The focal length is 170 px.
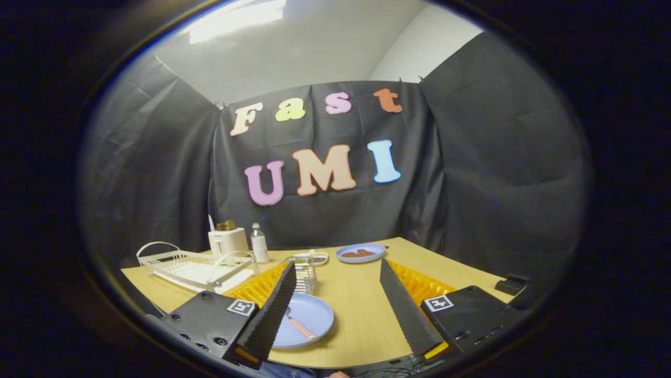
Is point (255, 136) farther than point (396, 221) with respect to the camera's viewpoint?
Yes

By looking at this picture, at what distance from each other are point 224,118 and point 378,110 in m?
1.27

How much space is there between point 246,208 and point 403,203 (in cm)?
99.9

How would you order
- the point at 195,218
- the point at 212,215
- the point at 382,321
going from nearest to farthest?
1. the point at 382,321
2. the point at 195,218
3. the point at 212,215

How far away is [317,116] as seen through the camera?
1.08 metres

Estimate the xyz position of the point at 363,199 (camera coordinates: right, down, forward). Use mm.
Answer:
(130, 26, 996)

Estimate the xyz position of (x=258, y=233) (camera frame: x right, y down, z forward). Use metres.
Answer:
(-0.336, 0.176, 0.633)

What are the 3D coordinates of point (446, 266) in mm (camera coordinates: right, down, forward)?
(305, 234, 385)

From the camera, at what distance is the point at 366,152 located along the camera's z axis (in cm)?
102.5

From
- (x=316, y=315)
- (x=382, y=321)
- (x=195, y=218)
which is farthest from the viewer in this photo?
(x=195, y=218)

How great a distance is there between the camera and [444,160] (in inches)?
36.08

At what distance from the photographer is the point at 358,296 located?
1.074 ft

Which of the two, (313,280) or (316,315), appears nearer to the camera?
(316,315)

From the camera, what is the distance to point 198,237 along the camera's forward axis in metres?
0.83

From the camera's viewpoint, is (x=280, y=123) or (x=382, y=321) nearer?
(x=382, y=321)

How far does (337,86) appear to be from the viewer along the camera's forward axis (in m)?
1.10

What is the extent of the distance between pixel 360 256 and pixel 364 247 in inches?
4.33

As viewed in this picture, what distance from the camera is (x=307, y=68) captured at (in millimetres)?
1489

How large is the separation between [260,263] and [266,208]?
50.9cm

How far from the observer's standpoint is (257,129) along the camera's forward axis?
108.9cm

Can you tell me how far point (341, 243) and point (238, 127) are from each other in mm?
1253

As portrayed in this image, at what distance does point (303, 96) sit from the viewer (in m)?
1.10

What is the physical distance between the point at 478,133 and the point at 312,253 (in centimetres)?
108.8
